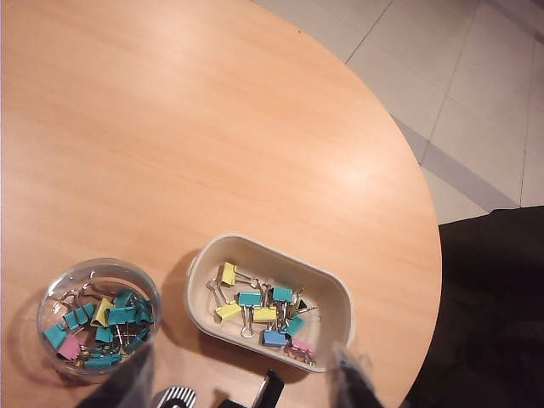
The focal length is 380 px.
The gap between the jaw tips and the yellow clip at 99,320 is about 31.4 cm.
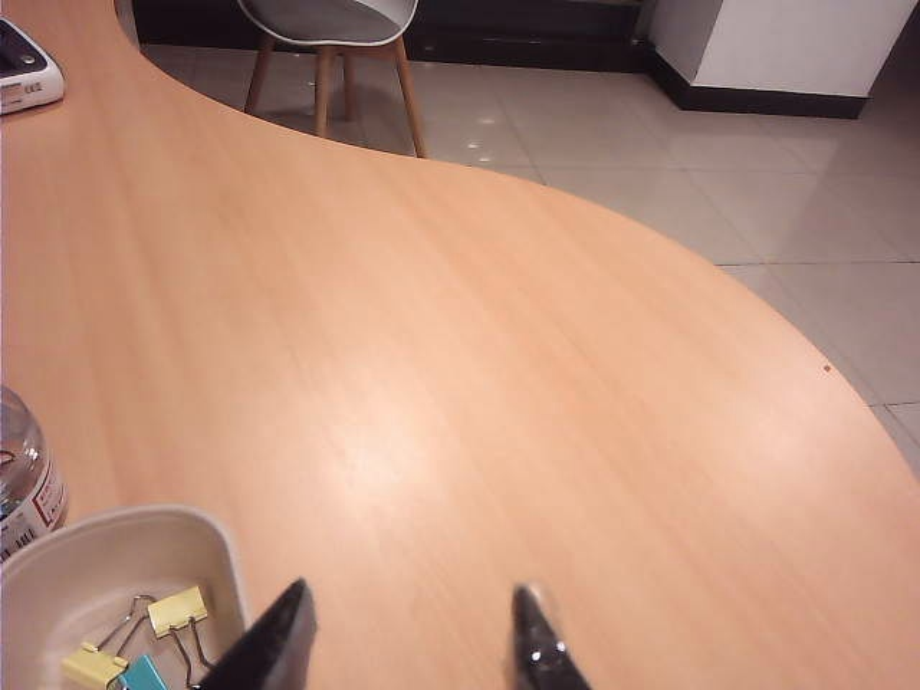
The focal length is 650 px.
The gap between the jaw tips and the yellow clip at 170,611 is about 29.5 cm.
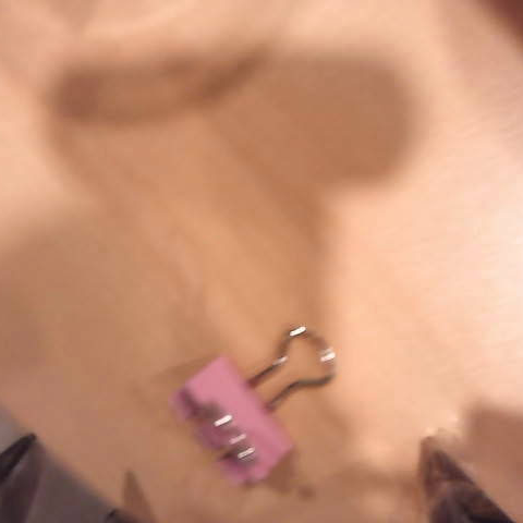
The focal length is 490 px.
The gap between the jaw tips and the pink clip at 240,425 is about 1.9 cm.
